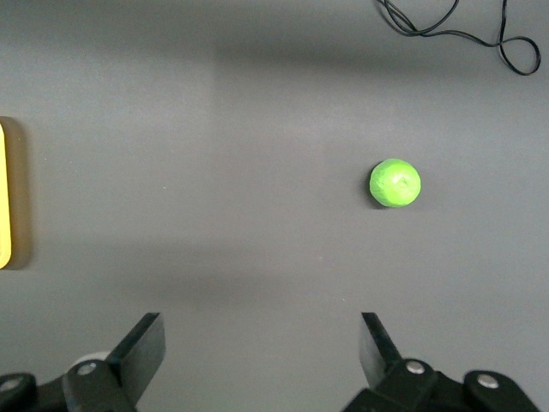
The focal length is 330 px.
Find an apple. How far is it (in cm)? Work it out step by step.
Pixel: (395, 184)
Endpoints: (369, 182), (421, 182)
Apparent size = 421 - 369 = 52 px
True size ~ 7.6 cm
Distance = focal length * true size / apparent size = 330 * 7.6 / 52 = 48.2 cm
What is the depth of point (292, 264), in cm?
58.3
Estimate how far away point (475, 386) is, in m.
0.094
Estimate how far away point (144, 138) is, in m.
0.553
